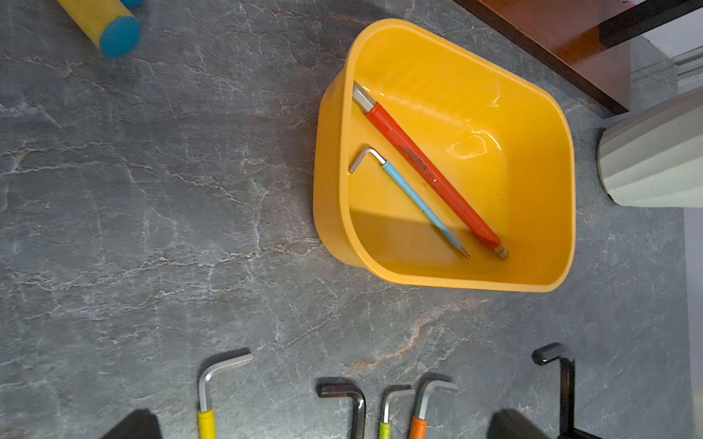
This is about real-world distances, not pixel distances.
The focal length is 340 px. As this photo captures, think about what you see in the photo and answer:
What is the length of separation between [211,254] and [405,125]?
196mm

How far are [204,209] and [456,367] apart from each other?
0.258 meters

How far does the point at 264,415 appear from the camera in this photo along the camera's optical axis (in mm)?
226

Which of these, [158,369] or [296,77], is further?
[296,77]

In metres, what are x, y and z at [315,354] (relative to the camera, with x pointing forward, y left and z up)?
(0.250, 0.027, -0.094)

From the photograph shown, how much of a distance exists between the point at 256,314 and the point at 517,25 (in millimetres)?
387

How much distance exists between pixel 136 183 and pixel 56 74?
6.8cm

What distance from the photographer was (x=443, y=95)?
0.313m

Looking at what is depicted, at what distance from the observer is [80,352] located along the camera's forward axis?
0.174m

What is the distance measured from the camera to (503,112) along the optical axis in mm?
340

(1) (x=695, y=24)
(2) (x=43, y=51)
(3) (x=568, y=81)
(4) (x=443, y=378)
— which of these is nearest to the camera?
(2) (x=43, y=51)

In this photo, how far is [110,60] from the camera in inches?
7.70

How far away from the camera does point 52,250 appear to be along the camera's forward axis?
0.562 ft

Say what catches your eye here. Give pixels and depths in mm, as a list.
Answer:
- blue key [419,201]: 309 mm
- red key [428,168]: 311 mm

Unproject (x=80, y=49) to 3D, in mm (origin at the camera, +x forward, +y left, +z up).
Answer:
(187, 157, 92)

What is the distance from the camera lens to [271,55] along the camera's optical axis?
0.830 ft

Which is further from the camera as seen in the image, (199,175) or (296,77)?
(296,77)

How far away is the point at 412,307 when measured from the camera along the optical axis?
30.3 cm
